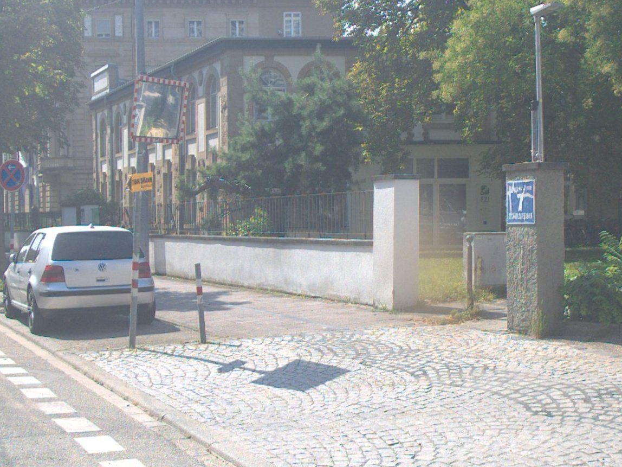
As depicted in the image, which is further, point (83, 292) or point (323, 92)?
point (323, 92)

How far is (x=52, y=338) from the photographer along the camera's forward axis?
1176 centimetres

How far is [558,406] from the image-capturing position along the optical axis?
699cm

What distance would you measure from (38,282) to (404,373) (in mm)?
5831

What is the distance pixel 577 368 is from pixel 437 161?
79.8 feet

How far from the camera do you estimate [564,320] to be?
1030cm

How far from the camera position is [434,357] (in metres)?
9.11

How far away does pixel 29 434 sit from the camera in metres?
6.30

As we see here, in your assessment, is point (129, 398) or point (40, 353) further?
point (40, 353)

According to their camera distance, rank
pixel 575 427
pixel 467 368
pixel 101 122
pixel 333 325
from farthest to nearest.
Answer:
pixel 101 122 → pixel 333 325 → pixel 467 368 → pixel 575 427

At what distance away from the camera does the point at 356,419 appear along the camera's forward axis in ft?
22.8

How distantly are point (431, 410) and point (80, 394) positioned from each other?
126 inches

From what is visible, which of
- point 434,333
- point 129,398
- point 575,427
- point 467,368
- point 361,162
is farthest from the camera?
point 361,162

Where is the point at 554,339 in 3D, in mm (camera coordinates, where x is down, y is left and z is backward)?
(1156, -2780, -9931)

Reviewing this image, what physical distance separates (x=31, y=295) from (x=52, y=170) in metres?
50.8

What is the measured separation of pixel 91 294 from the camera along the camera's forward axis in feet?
39.3

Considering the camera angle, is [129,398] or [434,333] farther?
[434,333]

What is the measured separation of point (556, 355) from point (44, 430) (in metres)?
5.14

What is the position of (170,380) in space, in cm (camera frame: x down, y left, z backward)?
(137, 137, -860)

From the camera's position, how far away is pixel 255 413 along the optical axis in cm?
721

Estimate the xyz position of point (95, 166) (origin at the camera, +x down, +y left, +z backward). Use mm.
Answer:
(-3708, 12641, -51537)

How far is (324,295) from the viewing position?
14.9 m

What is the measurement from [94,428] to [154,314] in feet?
20.2
